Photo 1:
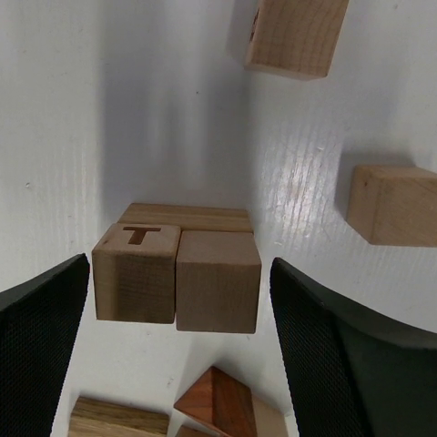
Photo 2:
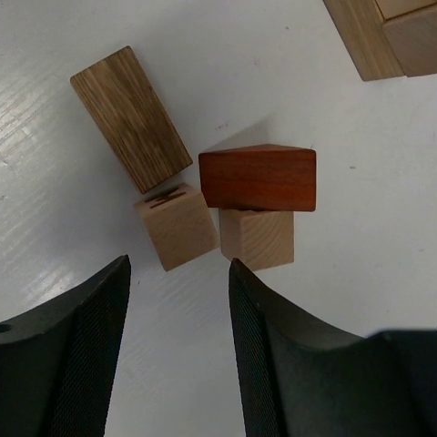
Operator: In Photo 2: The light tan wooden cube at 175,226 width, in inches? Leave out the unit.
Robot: 1.2
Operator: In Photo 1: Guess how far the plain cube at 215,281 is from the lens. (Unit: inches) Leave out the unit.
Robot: 4.9
